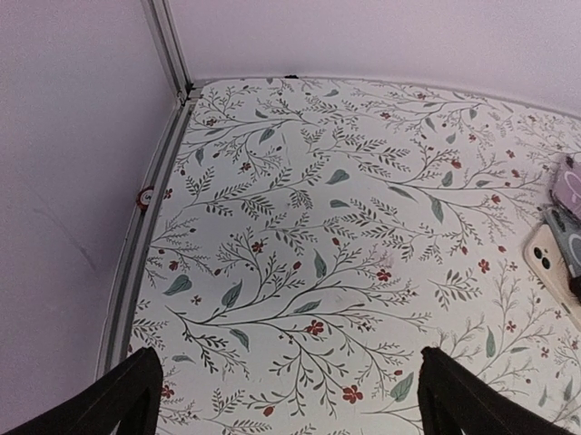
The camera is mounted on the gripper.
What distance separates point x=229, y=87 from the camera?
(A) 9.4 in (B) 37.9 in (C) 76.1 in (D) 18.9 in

D

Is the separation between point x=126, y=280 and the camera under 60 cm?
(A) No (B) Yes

B

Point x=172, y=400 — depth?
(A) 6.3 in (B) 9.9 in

B

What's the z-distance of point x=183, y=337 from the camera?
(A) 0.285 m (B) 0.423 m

A

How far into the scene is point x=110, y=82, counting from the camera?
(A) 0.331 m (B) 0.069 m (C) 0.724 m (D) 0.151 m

A

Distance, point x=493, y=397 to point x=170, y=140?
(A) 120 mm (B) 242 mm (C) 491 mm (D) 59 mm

C

